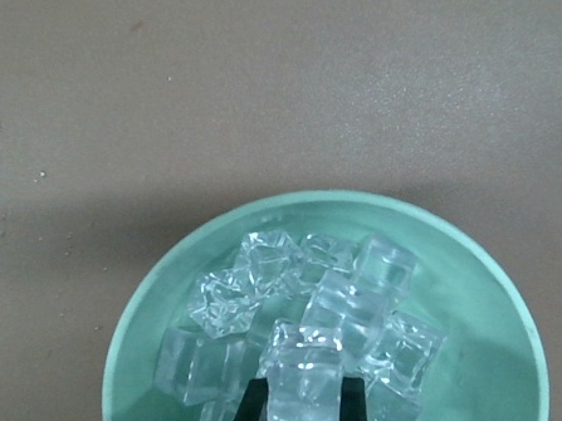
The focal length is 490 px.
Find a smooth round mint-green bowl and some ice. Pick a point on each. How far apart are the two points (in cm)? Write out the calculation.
Smooth round mint-green bowl: at (487, 387), depth ≈ 16.6 cm
Ice: at (382, 264), depth ≈ 16.8 cm
Offset in the image plane ≈ 5.5 cm
Depth offset = 16.8 - 16.6 = 0.2 cm
Total distance = sqrt(offset in the image plane^2 + depth offset^2) = sqrt(5.5^2 + 0.2^2) = 5.5 cm
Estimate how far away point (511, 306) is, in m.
0.14
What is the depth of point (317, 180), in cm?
19.0
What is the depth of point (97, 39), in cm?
18.1
